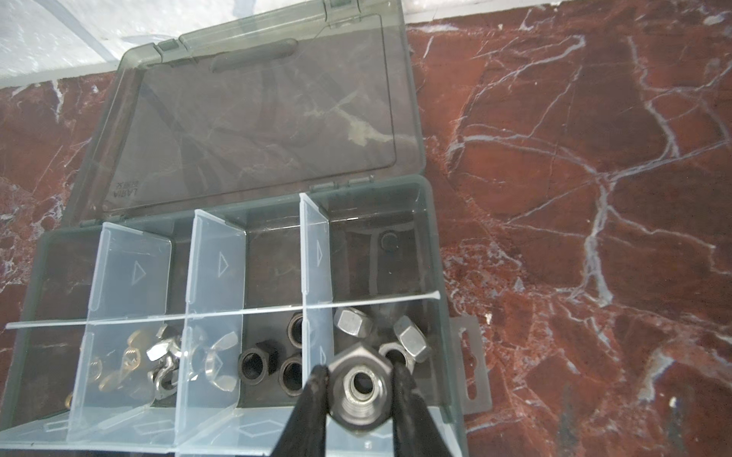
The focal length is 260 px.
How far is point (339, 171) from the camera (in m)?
0.22
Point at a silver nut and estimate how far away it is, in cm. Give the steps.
Position in the image: (359, 386)
Endpoints: (328, 388), (391, 388)
Size in pixels = 391 - 328 = 63 px
Real size ≈ 1.9 cm
Depth = focal length × real size / size in pixels = 260 × 1.9 / 63 = 7.8 cm
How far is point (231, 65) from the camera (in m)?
0.27
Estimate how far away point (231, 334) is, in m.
0.19
